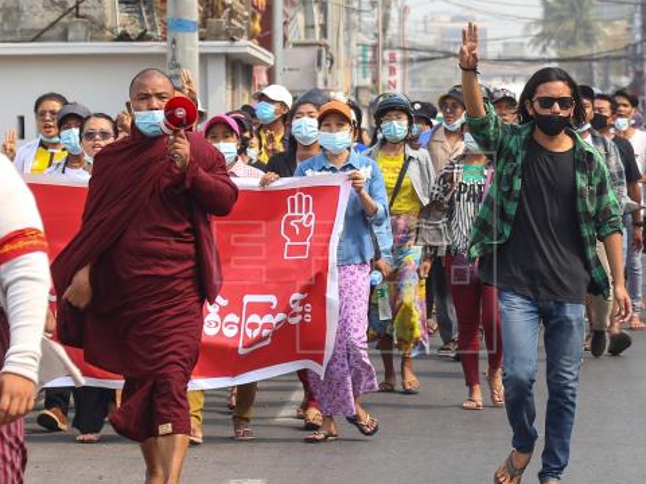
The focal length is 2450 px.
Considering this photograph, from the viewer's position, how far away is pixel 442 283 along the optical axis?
19457 mm

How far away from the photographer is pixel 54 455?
1292cm

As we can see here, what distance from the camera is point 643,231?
22.4 m

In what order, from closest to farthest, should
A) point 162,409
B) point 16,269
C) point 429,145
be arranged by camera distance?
point 16,269 < point 162,409 < point 429,145

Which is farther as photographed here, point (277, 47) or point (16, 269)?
point (277, 47)

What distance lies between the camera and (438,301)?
19.3m

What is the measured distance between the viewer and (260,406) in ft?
51.0

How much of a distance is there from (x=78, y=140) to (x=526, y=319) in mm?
5094

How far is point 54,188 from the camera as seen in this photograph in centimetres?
1449

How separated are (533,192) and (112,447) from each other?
353 centimetres

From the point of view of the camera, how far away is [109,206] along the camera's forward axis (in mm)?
10848

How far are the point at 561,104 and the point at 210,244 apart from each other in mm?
1693

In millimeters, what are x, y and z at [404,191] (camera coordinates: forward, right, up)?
(16188, 538, 333)

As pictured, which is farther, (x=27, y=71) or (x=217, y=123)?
(x=27, y=71)

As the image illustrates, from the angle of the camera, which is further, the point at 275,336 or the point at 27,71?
the point at 27,71

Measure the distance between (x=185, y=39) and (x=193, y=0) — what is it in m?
0.59

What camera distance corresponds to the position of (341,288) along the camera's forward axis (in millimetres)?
13801

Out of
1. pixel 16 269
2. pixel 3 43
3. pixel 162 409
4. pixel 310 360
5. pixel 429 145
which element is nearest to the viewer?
pixel 16 269

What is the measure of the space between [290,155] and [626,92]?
20.9 feet

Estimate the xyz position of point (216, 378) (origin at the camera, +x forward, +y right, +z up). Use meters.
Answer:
(13.60, -0.59, -0.76)

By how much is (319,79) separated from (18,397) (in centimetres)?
4831

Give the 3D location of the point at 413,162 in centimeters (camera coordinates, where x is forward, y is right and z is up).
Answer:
(1606, 60, 52)

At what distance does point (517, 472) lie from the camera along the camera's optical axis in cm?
1089
